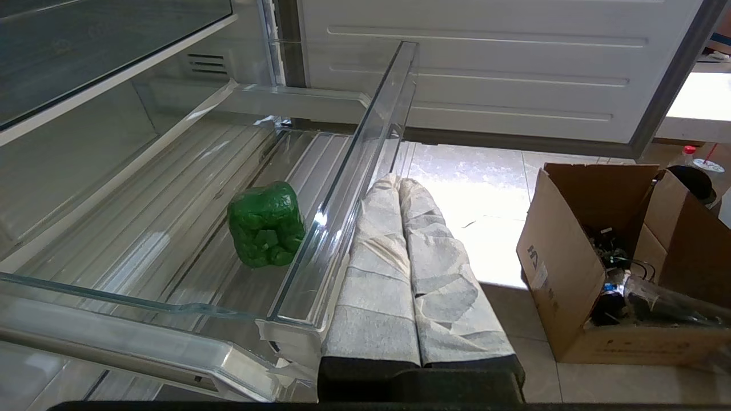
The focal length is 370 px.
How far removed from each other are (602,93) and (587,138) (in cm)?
6.7

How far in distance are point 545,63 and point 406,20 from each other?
19.0 cm

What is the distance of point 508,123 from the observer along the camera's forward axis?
0.544m

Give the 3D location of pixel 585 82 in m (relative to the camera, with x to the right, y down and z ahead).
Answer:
(0.288, -0.168, 0.493)

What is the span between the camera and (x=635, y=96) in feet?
1.616

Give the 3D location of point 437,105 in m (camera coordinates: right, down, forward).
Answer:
(0.102, -0.151, 0.544)

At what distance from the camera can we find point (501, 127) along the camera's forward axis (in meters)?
0.549

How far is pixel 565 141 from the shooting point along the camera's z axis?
547 mm

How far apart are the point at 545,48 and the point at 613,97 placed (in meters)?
0.119

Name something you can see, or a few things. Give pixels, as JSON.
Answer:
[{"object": "pepper", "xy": [265, 225]}, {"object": "fridge drawer", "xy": [348, 172]}]

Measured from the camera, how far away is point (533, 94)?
515mm

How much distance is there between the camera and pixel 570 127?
1.749ft

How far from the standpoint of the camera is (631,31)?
0.447 meters

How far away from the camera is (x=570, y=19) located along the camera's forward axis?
0.451 metres

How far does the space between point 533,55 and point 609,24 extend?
86mm
